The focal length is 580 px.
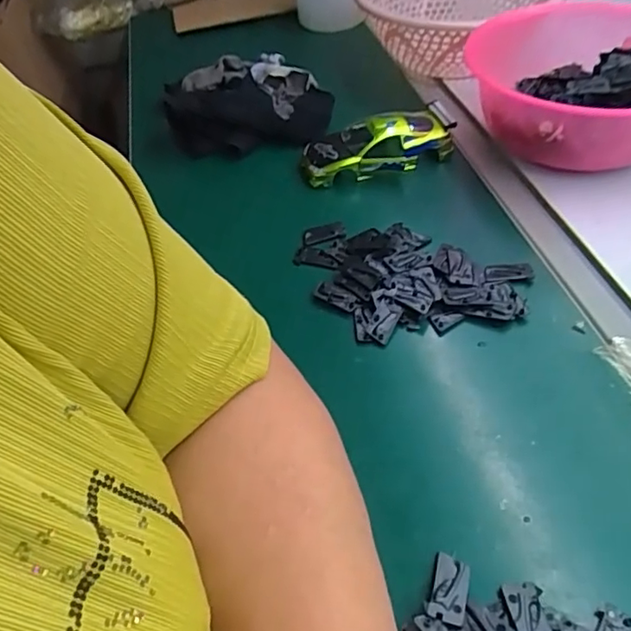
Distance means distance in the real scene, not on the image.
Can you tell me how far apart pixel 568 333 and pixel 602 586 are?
155mm

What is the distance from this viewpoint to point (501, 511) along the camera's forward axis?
0.303 m

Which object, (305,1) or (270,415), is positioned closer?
(270,415)

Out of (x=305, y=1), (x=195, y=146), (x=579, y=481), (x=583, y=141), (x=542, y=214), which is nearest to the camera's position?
(x=579, y=481)

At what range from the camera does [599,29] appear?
485 mm

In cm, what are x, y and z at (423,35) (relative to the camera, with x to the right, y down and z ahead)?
(9.8, -25.5, 52.5)

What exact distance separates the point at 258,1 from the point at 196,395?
2.542 feet

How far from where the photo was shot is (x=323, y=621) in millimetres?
209

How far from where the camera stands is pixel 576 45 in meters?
0.494

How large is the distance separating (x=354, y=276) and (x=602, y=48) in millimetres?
307

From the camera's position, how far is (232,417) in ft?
0.843

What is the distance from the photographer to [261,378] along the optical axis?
26.5 centimetres

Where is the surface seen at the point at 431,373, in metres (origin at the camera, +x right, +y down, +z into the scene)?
(0.074, 0.037, 0.369)

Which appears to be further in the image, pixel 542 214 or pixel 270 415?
pixel 542 214

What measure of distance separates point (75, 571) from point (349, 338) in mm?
251

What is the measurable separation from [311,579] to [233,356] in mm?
96

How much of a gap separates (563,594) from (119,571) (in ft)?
0.685

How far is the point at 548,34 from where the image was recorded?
1.623 ft

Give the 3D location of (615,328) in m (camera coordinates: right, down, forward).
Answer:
(0.193, 0.009, 0.372)

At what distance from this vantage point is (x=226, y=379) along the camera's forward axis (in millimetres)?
254

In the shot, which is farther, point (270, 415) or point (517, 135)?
point (517, 135)

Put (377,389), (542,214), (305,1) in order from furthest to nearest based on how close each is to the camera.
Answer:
(305,1)
(542,214)
(377,389)

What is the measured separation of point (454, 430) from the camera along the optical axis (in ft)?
1.117
